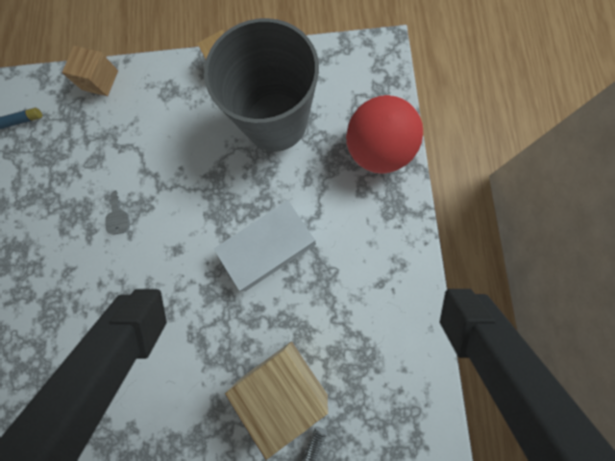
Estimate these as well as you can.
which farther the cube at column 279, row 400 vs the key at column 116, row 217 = key
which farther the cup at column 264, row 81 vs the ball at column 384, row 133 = cup
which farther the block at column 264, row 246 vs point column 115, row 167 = point column 115, row 167
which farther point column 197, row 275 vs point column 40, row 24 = point column 40, row 24
